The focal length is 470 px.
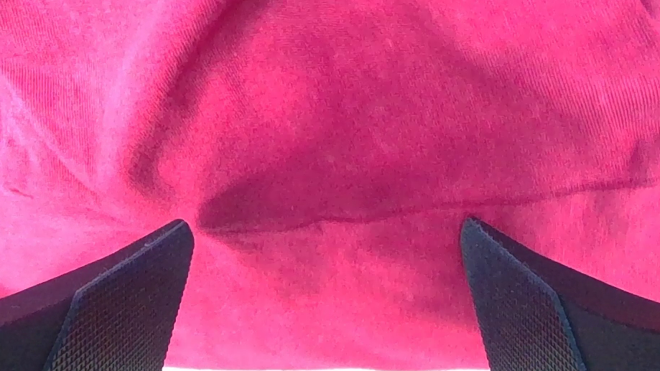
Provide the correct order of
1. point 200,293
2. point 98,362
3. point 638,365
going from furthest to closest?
1. point 200,293
2. point 98,362
3. point 638,365

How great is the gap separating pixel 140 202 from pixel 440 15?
0.367 feet

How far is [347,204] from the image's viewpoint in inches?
6.09

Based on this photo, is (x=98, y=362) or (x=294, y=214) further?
(x=294, y=214)

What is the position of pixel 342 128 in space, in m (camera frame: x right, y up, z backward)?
(0.004, 0.018, -0.144)

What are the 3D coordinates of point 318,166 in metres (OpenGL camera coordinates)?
(-0.004, 0.006, -0.151)

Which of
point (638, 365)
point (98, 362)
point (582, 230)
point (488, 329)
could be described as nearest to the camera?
point (638, 365)

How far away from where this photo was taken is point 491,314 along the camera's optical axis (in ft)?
0.41

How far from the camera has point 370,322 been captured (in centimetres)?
17.0

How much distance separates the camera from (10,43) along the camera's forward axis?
0.471 ft

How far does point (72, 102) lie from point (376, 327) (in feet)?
0.42

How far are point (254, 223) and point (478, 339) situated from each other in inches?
3.55

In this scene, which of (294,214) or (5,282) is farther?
(5,282)

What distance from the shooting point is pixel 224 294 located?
177 millimetres

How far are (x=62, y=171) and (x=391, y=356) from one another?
0.14 metres

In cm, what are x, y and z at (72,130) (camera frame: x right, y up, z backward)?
(-8.4, 1.8, -15.3)

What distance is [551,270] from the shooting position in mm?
99

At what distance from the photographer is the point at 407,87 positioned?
0.14 meters

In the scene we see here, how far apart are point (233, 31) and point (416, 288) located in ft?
0.34

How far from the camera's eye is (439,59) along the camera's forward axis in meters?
0.13

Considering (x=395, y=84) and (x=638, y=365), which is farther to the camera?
(x=395, y=84)

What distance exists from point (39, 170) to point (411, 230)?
12.8 centimetres

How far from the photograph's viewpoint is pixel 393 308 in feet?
0.55
